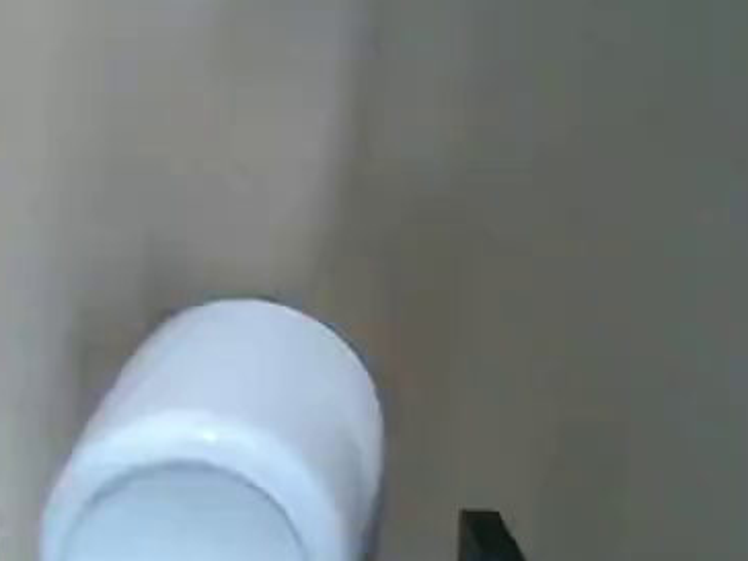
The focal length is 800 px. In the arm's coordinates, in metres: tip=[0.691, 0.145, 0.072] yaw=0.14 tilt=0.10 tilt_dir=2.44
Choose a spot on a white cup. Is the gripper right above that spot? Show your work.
White cup: pixel (208, 518)
Where the gripper would land: (230, 526)
Error right in the picture ≈ -0.001 m
Error up in the picture ≈ 0.010 m
Picture right, in the arm's axes = (cos(yaw), sin(yaw)) = (cos(0.14), sin(0.14)) = (0.990, 0.140)
Picture up, in the arm's axes = (-sin(yaw), cos(yaw)) = (-0.140, 0.990)
Move = error right × picture right + error up × picture up = -0.001 × (0.990, 0.140) + 0.010 × (-0.140, 0.990) = (-0.002, 0.010) m
New position = tip + move = (0.691, 0.145) + (-0.002, 0.010) = (0.689, 0.155) m
Length of the move = √((-0.002)² + 0.010²) = 0.010 m
Lined up (within 0.02 m)? 0.010 < 0.02, so yes
